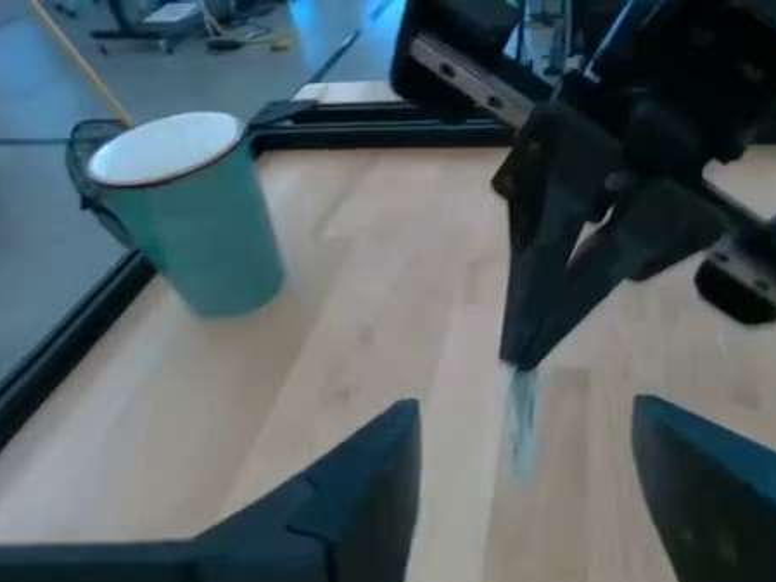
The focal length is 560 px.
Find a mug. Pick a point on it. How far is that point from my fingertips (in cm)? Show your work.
Where the fingertips would meet: pixel (523, 414), depth ≈ 11.0 cm
Mug: pixel (173, 171), depth ≈ 31.5 cm
Ahead = object depth - fingertip depth = 31.5 - 11.0 = 20.5 cm
Right of the fingertips ≈ -17.9 cm
Down from the fingertips ≈ -10.1 cm
Distance = √(ahead² + right² + down²) = √(20.5² + (-17.9)² + (-10.1)²) = 29.0 cm
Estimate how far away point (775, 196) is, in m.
0.441
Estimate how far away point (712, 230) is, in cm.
18.2
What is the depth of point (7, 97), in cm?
335.1
